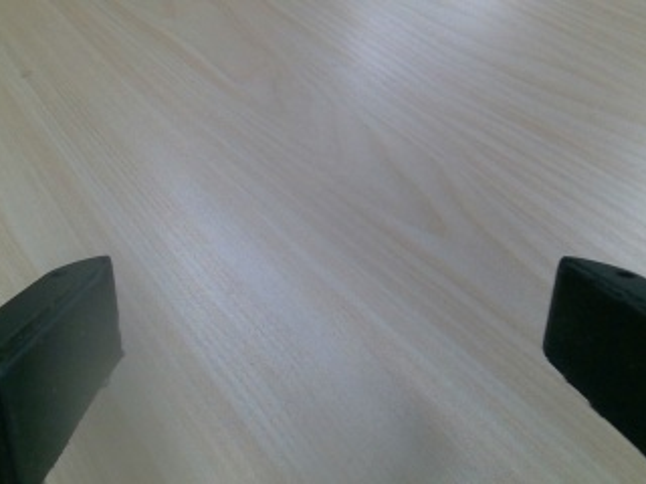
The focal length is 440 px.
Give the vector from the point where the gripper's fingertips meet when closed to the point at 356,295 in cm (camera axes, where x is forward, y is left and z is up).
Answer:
(5.0, -1.2, -1.3)

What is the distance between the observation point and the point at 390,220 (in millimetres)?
182

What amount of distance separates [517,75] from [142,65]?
198 mm

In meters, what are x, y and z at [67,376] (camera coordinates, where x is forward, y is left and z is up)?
(0.071, 0.043, -0.023)

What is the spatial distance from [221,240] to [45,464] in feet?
0.367

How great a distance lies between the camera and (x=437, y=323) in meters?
0.160

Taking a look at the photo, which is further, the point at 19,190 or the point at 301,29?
the point at 301,29

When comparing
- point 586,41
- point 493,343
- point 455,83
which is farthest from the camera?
point 586,41

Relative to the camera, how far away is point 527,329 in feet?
0.529

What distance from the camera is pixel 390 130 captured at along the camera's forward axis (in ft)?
0.689

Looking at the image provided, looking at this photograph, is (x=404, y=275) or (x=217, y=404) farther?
(x=404, y=275)

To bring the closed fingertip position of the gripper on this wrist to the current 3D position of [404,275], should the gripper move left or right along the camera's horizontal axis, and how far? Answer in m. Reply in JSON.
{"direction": "right", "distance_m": 0.030}

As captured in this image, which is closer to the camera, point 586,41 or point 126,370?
point 126,370

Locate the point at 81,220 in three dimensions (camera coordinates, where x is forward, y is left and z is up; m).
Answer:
(0.171, 0.098, 0.009)

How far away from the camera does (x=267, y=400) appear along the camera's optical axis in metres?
0.141

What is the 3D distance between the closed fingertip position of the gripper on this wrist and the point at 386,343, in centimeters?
5.5

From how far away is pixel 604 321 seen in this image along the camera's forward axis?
0.278 feet

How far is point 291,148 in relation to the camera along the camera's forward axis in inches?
7.87

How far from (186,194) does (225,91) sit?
0.066 meters

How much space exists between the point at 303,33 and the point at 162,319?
181mm

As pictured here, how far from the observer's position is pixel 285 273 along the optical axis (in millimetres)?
166

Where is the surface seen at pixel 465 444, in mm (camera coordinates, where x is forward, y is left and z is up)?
(139, -44, -63)

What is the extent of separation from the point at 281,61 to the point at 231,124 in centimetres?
5.3

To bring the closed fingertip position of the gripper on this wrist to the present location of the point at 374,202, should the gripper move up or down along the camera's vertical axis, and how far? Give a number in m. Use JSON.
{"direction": "up", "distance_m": 0.023}

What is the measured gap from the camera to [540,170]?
0.203 meters

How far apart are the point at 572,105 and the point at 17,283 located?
0.862 feet

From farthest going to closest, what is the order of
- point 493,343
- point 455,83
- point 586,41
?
point 586,41
point 455,83
point 493,343
